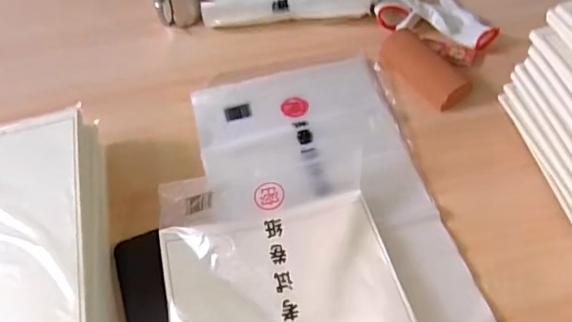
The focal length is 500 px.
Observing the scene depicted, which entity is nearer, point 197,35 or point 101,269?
point 101,269

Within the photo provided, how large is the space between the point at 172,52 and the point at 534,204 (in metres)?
0.619

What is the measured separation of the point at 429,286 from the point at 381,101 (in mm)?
291

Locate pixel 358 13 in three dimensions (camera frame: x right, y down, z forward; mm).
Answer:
(126, -256, 849)

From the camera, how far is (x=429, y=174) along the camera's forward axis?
69.3 centimetres

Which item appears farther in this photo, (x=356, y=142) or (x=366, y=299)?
(x=356, y=142)

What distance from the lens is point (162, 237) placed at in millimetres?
606

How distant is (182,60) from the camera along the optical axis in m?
0.854

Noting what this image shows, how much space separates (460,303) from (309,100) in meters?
0.367

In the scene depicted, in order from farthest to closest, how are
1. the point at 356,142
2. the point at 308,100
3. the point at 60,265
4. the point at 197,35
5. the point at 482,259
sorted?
the point at 197,35
the point at 308,100
the point at 356,142
the point at 482,259
the point at 60,265

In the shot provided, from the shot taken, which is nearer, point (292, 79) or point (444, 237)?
point (444, 237)

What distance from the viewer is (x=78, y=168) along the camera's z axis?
61.6cm

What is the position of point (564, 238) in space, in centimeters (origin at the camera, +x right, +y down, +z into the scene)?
(35.0, 9.7, 61.5)

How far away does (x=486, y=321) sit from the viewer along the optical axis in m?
0.556

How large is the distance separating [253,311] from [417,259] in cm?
20.8

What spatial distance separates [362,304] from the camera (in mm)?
565

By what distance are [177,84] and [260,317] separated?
0.429m

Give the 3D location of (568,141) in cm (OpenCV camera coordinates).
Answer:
(34.4, -2.4, 59.3)

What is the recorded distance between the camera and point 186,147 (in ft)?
2.490

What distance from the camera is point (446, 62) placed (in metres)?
0.769

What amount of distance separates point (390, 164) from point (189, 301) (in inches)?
12.41

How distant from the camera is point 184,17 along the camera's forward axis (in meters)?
0.893

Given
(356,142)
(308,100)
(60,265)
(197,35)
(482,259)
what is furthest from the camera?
(197,35)
